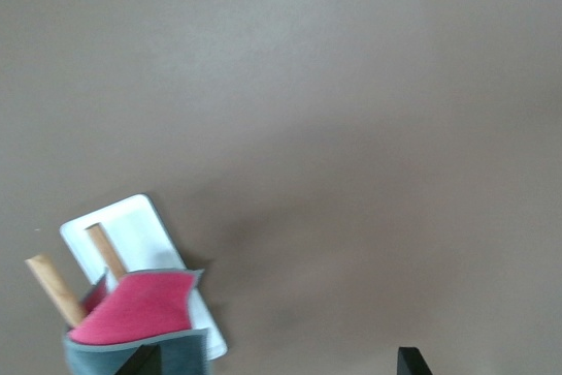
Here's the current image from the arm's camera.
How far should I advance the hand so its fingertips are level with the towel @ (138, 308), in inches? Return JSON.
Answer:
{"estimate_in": 7.9}
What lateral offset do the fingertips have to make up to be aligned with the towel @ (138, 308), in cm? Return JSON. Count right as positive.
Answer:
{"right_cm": -14.7}
